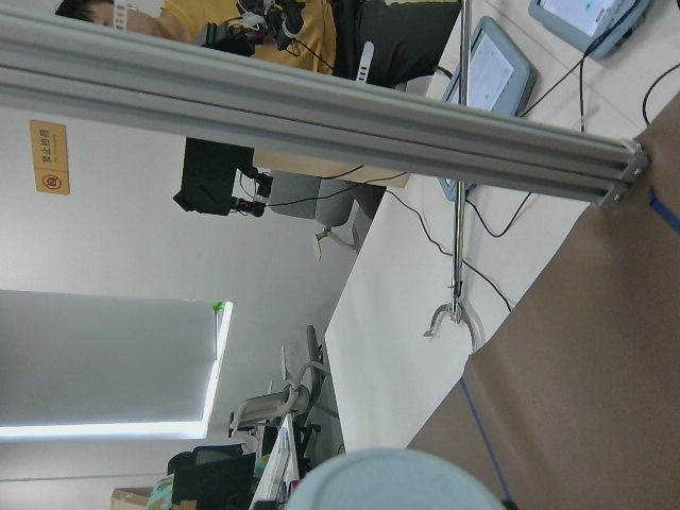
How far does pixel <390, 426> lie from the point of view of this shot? 121.7 cm.
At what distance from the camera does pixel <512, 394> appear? Somewhere near 66.2 cm.
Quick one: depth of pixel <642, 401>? About 48.4 cm.
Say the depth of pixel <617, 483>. Its depth is about 50.2 cm.
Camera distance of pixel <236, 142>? Roughly 39.0 cm from the viewpoint.
